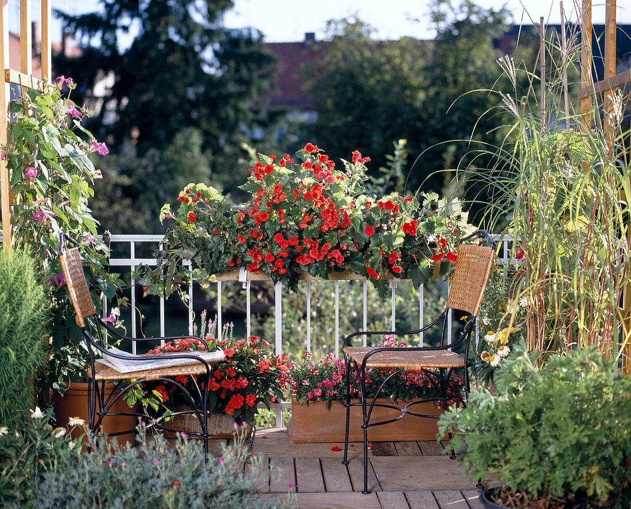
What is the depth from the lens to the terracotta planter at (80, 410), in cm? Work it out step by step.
Opposite edges: (55, 412), (137, 412)
True span across the view ≈ 36.4 cm
Apparent span = 137 - 55 = 82 px
Focal length ≈ 580 px
Distance = focal length · true span / apparent span = 580 · 36.4 / 82 = 257.5 cm
